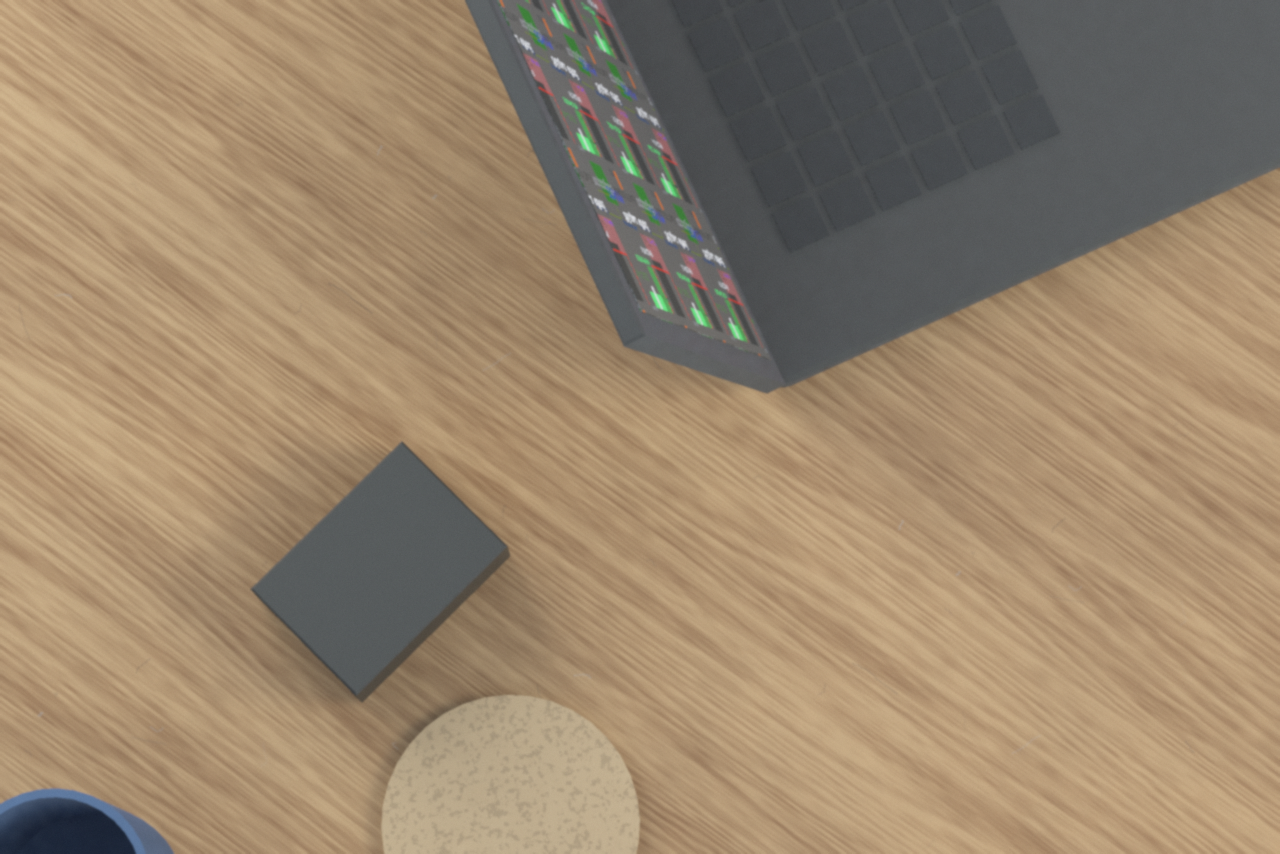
The z-distance from the camera to point (296, 671) is 1.33 metres.
The range from the camera to the box at pixel (381, 571) is 1.31 metres.
The depth of point (525, 783) is 1.32 metres.
Point (585, 719) appears at a camera distance of 1.32 metres.
The 3D distance between the box at pixel (381, 571) and point (955, 234) comes to 0.25 metres.
